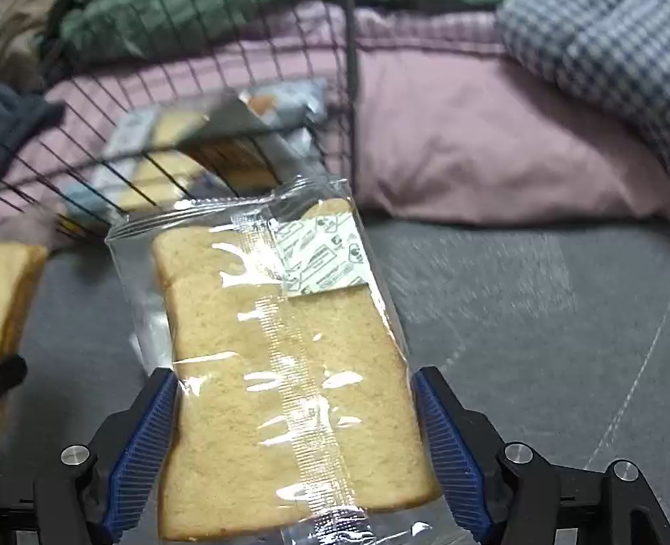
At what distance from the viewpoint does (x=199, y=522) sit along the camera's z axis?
9.2 centimetres

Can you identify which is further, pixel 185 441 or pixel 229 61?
pixel 229 61

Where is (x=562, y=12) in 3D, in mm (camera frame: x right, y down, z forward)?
(193, -207, 238)

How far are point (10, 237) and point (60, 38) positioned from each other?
492mm

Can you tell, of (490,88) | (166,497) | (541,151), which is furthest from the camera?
(490,88)

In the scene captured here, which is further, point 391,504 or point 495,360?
point 495,360

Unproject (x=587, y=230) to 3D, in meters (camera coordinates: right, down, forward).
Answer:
(0.194, -0.030, 0.263)

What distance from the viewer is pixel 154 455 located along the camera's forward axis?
0.09 metres

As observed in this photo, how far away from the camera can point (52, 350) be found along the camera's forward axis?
0.870 ft

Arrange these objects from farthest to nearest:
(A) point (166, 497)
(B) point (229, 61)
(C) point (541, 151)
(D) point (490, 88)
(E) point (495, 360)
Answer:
1. (B) point (229, 61)
2. (D) point (490, 88)
3. (C) point (541, 151)
4. (E) point (495, 360)
5. (A) point (166, 497)

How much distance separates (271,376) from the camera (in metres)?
0.11

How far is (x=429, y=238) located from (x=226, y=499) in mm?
224

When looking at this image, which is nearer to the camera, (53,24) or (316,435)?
(316,435)

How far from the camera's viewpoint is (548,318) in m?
0.23

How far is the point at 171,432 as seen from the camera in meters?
0.10

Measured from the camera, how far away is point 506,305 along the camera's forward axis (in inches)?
9.56

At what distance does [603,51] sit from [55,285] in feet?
1.65

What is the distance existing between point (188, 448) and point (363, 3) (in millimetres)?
476

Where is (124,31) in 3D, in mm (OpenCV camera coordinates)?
(-308, -366, 466)

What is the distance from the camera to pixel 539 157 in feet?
0.86

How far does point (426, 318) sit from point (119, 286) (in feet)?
0.78

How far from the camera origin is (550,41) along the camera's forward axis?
0.805ft

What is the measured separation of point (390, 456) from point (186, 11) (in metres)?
0.58
